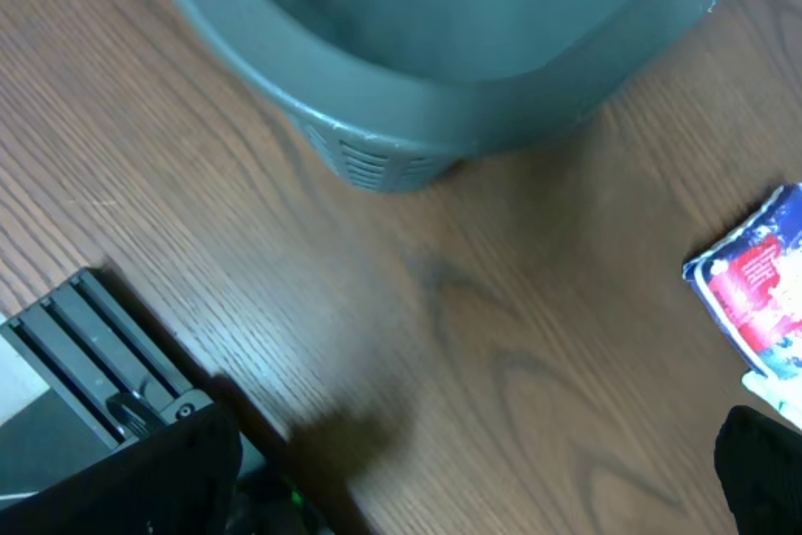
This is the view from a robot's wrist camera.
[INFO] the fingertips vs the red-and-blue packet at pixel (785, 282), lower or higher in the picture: lower
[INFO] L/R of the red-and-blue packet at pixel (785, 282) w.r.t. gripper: right
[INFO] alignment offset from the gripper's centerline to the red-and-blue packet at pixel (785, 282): right by 253 mm, down by 125 mm
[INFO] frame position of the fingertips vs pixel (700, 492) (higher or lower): higher
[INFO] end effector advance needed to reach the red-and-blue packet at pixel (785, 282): 286 mm
